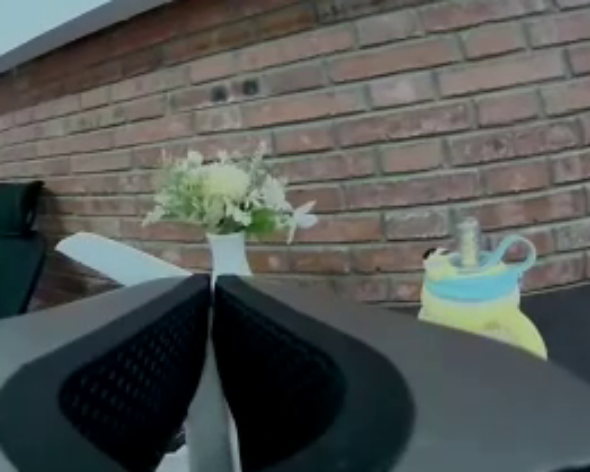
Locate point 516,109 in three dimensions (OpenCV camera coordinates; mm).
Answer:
(394, -188, 535)

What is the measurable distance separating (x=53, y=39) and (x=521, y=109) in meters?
1.06

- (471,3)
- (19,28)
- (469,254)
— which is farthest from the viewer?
(19,28)

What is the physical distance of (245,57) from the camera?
0.61m

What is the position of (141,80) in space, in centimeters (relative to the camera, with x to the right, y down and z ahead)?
(-36.0, -35.2, 68.7)

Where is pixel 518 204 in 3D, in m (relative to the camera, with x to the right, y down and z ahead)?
(0.394, -0.032, 0.581)

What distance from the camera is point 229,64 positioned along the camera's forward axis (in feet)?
2.06

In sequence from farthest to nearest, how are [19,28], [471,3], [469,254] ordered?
[19,28] > [471,3] > [469,254]

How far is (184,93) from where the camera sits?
0.67 m

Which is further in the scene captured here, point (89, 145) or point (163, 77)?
point (89, 145)

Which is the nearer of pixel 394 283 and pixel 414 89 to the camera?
pixel 414 89

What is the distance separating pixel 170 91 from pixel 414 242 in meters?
0.59

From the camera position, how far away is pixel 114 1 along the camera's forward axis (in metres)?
0.52

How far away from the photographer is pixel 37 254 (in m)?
0.72

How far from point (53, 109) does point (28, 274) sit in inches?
18.78

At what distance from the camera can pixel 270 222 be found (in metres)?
0.48

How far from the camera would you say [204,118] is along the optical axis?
26.60 inches

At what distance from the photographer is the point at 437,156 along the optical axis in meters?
0.59

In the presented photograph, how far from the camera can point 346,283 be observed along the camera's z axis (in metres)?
0.70

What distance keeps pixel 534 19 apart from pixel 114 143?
946mm

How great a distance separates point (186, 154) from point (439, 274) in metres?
0.55

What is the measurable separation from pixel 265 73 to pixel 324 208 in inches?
11.40

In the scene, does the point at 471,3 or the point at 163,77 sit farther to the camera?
the point at 163,77
